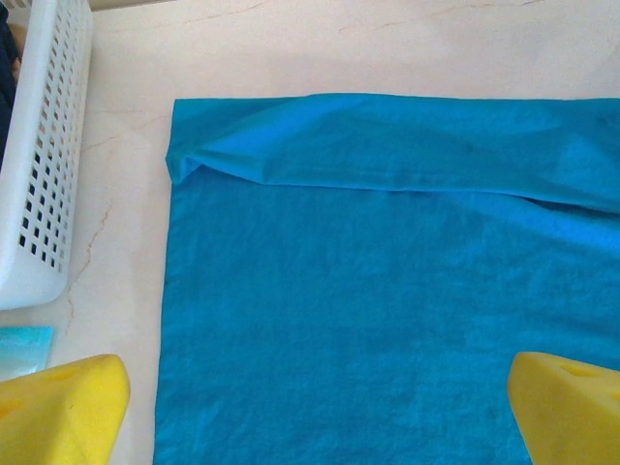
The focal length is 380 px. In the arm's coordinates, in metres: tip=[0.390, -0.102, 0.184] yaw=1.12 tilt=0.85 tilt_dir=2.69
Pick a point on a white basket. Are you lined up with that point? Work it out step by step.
White basket: pixel (42, 154)
Where the gripper would land if lowered vertically: (318, 385)
Offset right in the image ≈ -0.165 m
Offset up in the image ≈ 0.129 m
Image right, in the arm's axes = (cos(yaw), sin(yaw)) = (cos(1.12), sin(1.12)) = (0.436, 0.900)
Image up, in the arm's axes = (-sin(yaw), cos(yaw)) = (-0.900, 0.436)
Move = offset right × image right + offset up × image up = -0.165 × (0.436, 0.900) + 0.129 × (-0.900, 0.436) = (-0.188, -0.092) m
Goal = tip + move = (0.390, -0.102) + (-0.188, -0.092) = (0.202, -0.194) m
Distance to move = √((-0.188)² + (-0.092)²) = 0.209 m
Lined up (within 0.02 m)? 0.209 ≥ 0.02, so no
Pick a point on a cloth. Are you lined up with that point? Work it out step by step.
Cloth: pixel (373, 247)
Where the gripper would land if lowered vertically: (318, 385)
Offset right in the image ≈ 0.041 m
Offset up in the image ≈ 0.092 m
Image right, in the arm's axes = (cos(yaw), sin(yaw)) = (cos(1.12), sin(1.12)) = (0.436, 0.900)
Image up, in the arm's axes = (-sin(yaw), cos(yaw)) = (-0.900, 0.436)
Move = offset right × image right + offset up × image up = 0.041 × (0.436, 0.900) + 0.092 × (-0.900, 0.436) = (-0.065, 0.077) m
Goal = tip + move = (0.390, -0.102) + (-0.065, 0.077) = (0.325, -0.025) m
Distance to move = √((-0.065)² + 0.077²) = 0.101 m
Lined up (within 0.02 m)? 0.101 ≥ 0.02, so no
